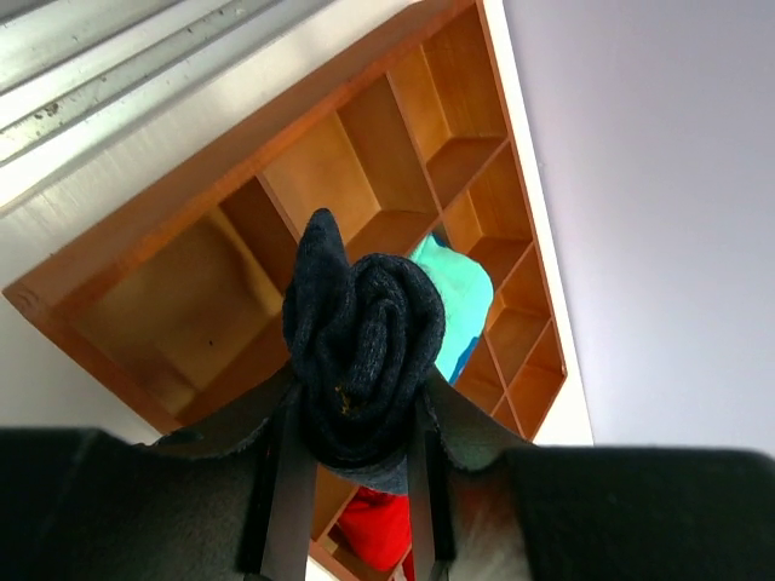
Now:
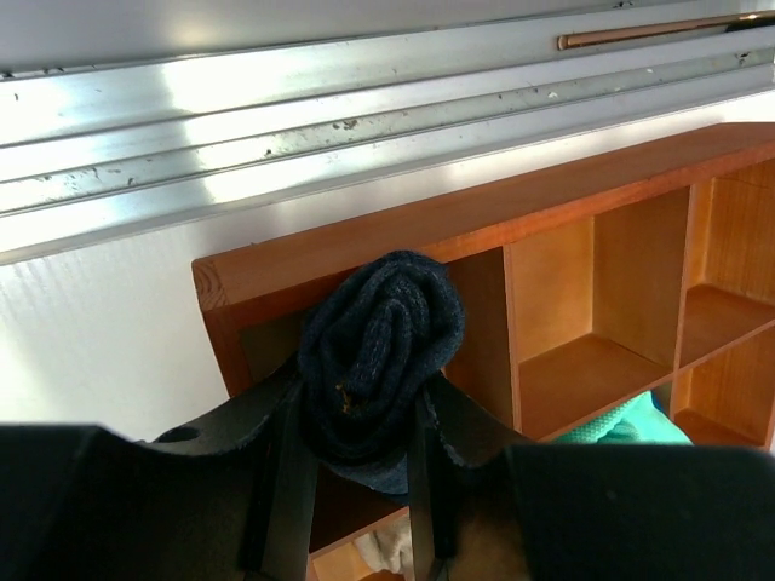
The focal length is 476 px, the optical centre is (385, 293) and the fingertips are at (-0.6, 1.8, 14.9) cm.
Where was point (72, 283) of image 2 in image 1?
out of view
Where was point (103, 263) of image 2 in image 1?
out of view
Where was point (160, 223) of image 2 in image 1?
out of view
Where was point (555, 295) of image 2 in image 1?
[336, 193]
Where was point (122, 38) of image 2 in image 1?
out of view
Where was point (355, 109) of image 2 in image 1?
[48, 93]
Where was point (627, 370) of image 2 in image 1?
[410, 227]
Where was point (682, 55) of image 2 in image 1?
out of view
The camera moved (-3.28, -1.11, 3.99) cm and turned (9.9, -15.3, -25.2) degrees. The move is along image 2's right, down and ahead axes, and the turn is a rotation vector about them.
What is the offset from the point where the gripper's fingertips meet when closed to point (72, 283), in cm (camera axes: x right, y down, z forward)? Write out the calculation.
Same point in image 1: out of view, so can't triangulate
Depth ≈ 14.1 cm
Right of the camera = (x - centre x) * depth / focal length = (72 - 385) * 14.1 / 476 = -9.3 cm
Down from the camera = (y - centre y) * depth / focal length = (283 - 293) * 14.1 / 476 = -0.3 cm
Offset = (right, down, depth) - fingertips = (-9.3, -0.3, 14.1) - (-0.6, 1.8, 14.9) = (-8.7, -2.1, -0.8) cm
Would closing now pinch that exact spot? no
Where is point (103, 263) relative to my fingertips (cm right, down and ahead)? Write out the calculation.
Same point in image 1: out of view, so can't triangulate
Depth ≈ 14.3 cm
Right of the camera = (x - centre x) * depth / focal length = (103 - 385) * 14.3 / 476 = -8.5 cm
Down from the camera = (y - centre y) * depth / focal length = (263 - 293) * 14.3 / 476 = -0.9 cm
Offset = (right, down, depth) - fingertips = (-8.5, -0.9, 14.3) - (-0.6, 1.8, 14.9) = (-7.9, -2.7, -0.6) cm
Would closing now pinch that exact spot? no
